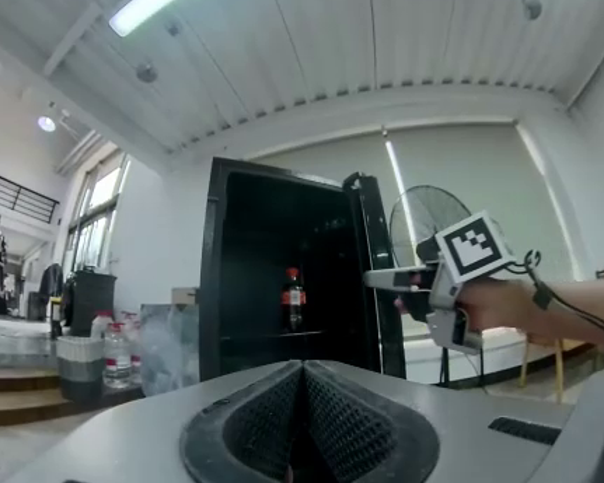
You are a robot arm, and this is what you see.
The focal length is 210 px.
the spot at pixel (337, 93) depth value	2.164 m
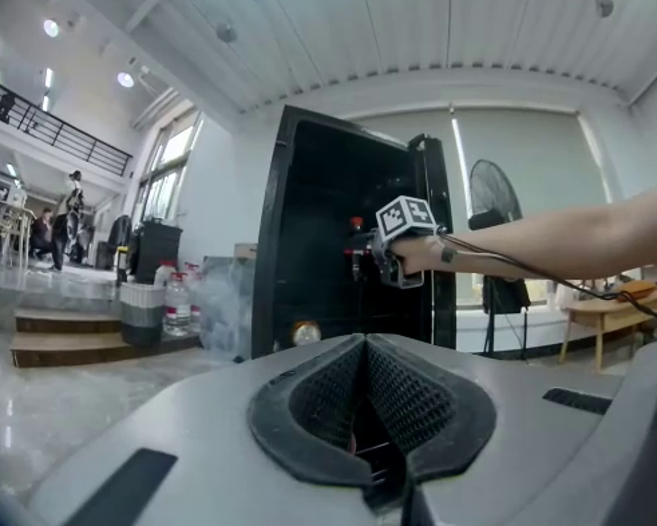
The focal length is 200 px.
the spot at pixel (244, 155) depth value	2.490 m
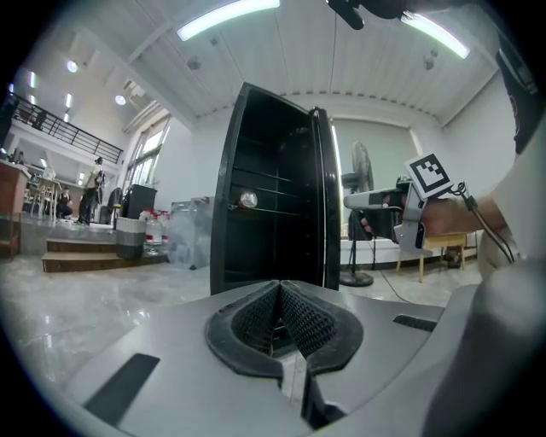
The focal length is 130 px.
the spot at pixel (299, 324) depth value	0.077 m
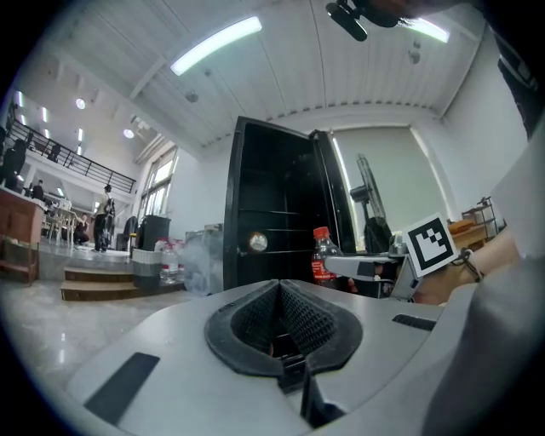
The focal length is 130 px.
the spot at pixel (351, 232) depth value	0.393 m
